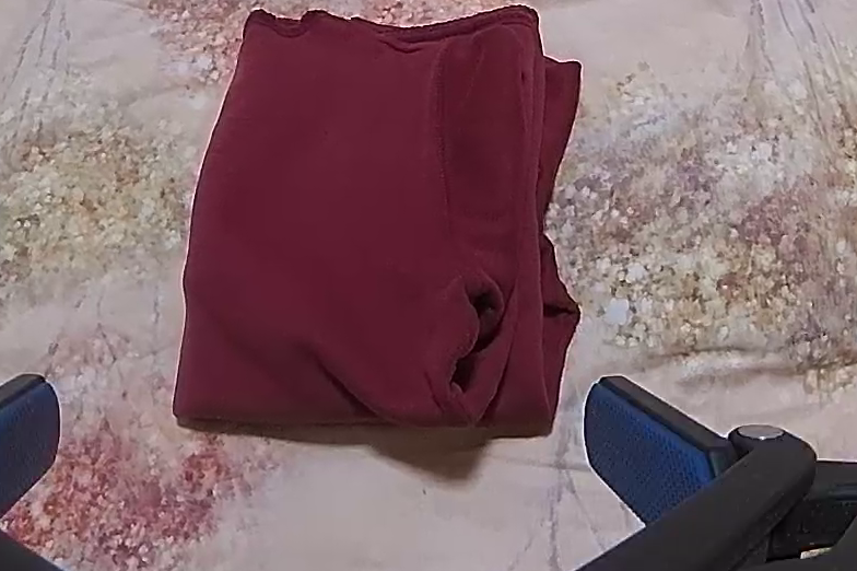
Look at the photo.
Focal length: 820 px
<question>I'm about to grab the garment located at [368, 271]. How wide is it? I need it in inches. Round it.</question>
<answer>8 inches</answer>
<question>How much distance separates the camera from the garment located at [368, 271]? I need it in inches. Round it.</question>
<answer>17 inches</answer>
